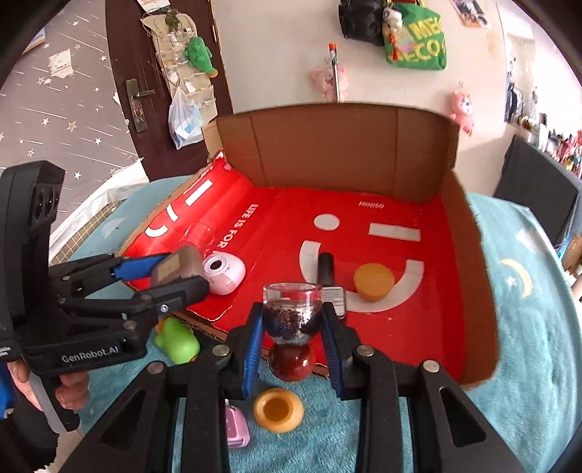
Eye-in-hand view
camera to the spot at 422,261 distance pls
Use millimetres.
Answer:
about 215 millimetres
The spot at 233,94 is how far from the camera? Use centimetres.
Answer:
about 116 centimetres
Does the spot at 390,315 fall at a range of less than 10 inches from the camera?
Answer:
yes
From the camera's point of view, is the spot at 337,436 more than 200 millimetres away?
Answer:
no
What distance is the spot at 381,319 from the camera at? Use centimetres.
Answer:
about 18 centimetres
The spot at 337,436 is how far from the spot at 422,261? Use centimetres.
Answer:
about 19 centimetres
